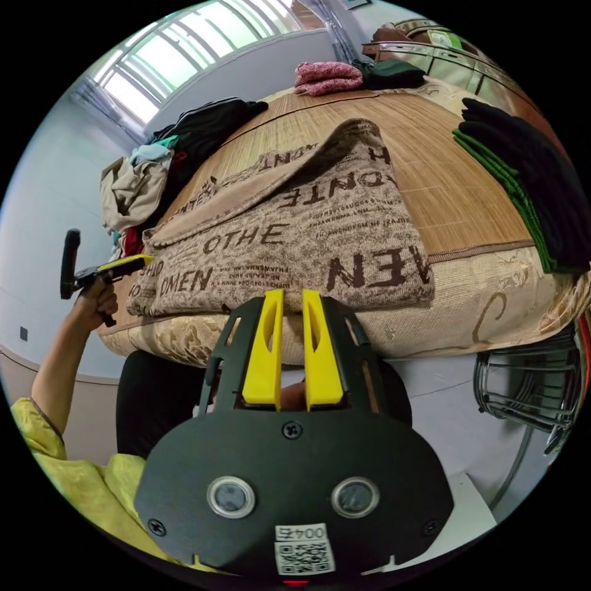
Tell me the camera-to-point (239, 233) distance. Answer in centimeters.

About 20 cm

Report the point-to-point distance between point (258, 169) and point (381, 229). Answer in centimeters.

About 30 cm

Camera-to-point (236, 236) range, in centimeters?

About 20 cm

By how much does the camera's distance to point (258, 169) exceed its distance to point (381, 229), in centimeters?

About 16 cm

